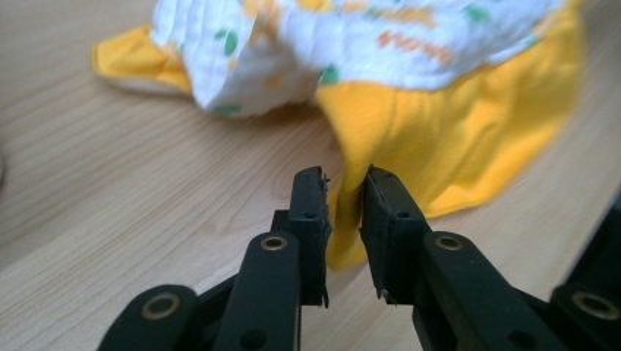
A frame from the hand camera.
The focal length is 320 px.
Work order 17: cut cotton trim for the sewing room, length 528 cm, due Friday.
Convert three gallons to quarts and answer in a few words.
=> 12 quarts
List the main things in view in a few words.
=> Gripper, patterned cloth item, wood-grain surface
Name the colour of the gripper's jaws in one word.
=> Black
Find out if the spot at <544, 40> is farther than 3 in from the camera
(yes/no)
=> yes
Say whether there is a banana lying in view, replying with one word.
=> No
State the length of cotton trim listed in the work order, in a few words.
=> 528 cm
